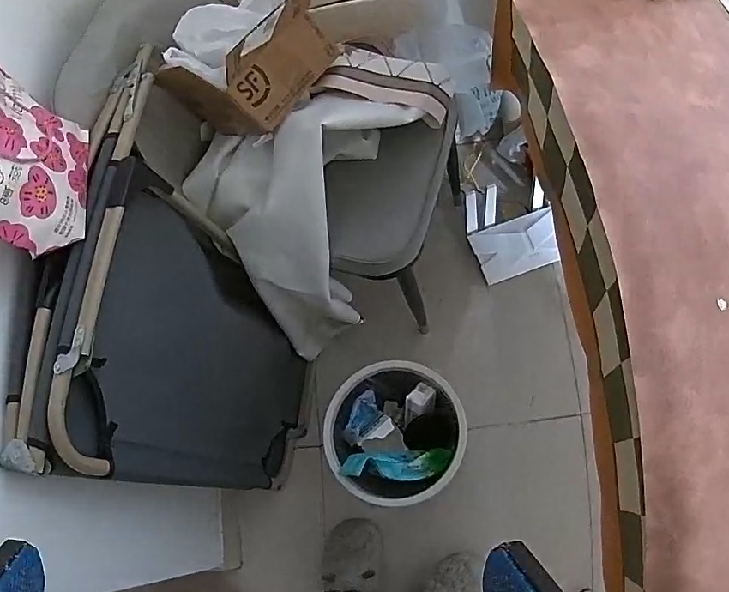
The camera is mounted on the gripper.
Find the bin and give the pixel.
[391, 492]
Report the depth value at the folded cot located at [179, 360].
30.1 inches
